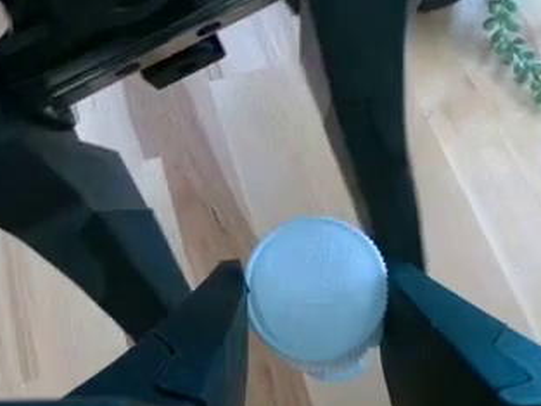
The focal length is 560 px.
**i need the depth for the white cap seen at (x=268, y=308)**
4.0 in or so.

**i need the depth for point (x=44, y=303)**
12.5 in or so.

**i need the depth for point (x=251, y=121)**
14.7 in or so.

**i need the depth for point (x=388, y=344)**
3.7 in or so.

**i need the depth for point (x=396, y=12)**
4.9 in or so.

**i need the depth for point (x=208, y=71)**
15.3 in or so.

